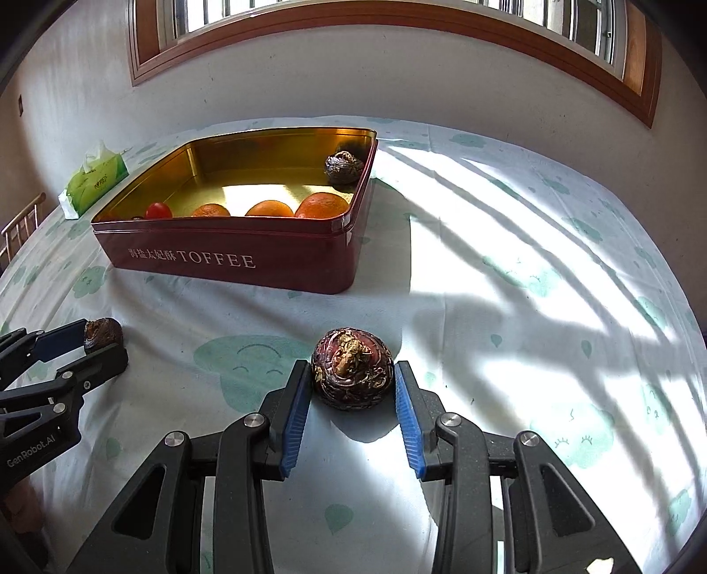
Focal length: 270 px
> What's the depth of the spot at pixel (x=230, y=167) in this frame? A rough figure will do. Spell it out.
two hundred eighty-one millimetres
> What's the depth of the spot at pixel (x=306, y=236) in this frame? A rough figure will do. Spell it out.
one hundred thirty-one millimetres
> What's the depth of the spot at pixel (x=434, y=144) in this frame? A rough figure will do. Spell it out.
three hundred forty-nine millimetres
> What's the depth of the spot at pixel (x=502, y=444) in this frame? A rough figure will do. Spell it out.
sixty-seven millimetres
> What's the depth of the spot at pixel (x=210, y=276) in this frame? A rough figure will do. Spell it out.
one hundred sixty-five millimetres
> What's the depth of the spot at pixel (x=313, y=265) in this frame? A rough figure will do. Spell it out.
one hundred forty-five millimetres
> Guess how far the spot at pixel (x=380, y=459) is from the lens. A rough figure will do. Spell it out.
one hundred two millimetres
